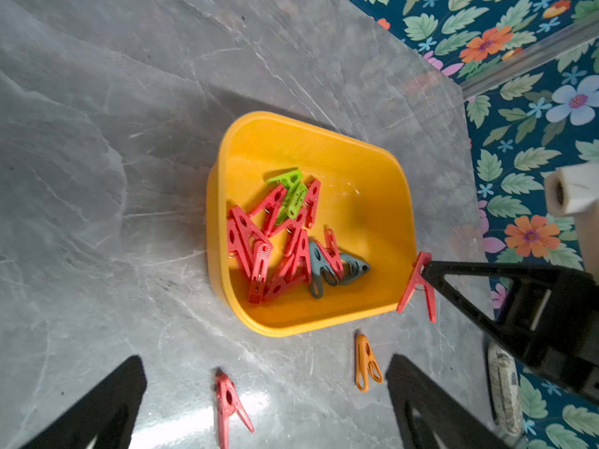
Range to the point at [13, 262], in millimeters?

140 millimeters.

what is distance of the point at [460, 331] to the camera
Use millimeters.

502 millimeters.

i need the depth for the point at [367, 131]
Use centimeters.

40.6 centimeters.

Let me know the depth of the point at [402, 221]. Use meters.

0.321 meters.

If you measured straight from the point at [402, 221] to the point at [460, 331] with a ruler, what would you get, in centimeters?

31.5 centimeters.

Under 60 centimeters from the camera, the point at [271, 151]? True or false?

True.

